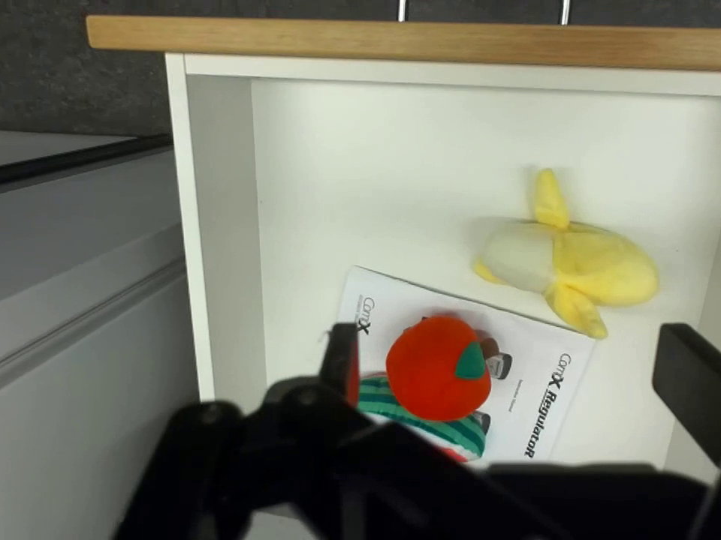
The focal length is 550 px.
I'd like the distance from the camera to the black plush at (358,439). not found
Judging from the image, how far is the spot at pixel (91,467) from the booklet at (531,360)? approx. 396 millimetres
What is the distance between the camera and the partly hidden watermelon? approx. 455 millimetres
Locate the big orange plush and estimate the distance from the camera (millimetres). (433,367), 402 millimetres
